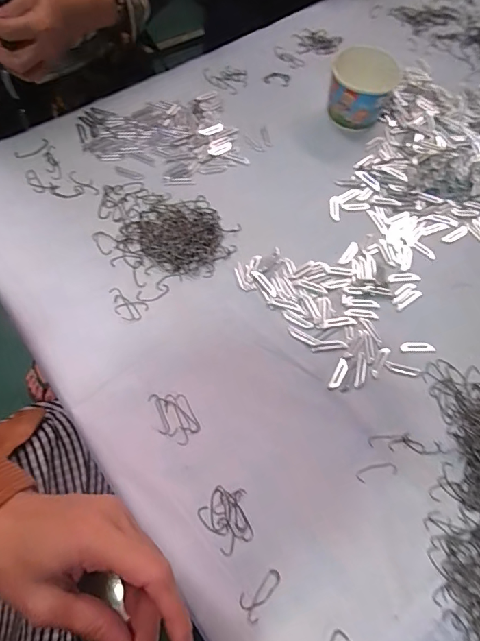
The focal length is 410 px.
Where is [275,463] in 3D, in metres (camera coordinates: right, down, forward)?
(0.035, 0.142, 0.409)

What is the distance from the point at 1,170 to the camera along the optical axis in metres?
0.534

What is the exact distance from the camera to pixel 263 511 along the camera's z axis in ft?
1.286

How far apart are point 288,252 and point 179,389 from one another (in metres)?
0.217

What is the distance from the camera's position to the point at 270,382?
1.459 ft

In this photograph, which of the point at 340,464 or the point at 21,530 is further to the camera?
the point at 340,464

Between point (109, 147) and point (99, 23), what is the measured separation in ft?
0.478

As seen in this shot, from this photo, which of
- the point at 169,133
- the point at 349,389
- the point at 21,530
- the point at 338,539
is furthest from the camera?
the point at 169,133

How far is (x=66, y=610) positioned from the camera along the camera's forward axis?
0.747 feet

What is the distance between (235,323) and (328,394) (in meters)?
0.128

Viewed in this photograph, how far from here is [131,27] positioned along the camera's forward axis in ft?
1.836

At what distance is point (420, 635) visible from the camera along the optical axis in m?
0.361

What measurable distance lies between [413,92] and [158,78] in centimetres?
40.3

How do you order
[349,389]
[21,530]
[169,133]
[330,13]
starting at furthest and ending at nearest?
[330,13] > [169,133] > [349,389] > [21,530]

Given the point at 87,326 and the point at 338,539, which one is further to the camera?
the point at 87,326

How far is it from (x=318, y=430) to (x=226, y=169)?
365 millimetres

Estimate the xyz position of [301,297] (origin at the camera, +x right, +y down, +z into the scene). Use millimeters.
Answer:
(74, -28, 491)

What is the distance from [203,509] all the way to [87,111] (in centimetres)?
55.3

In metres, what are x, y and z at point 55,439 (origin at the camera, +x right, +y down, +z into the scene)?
(-0.211, 0.135, 0.466)

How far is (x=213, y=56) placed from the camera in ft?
2.170

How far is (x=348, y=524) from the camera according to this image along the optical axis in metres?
0.392

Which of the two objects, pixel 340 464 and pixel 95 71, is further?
pixel 95 71

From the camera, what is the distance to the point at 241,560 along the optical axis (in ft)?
1.228
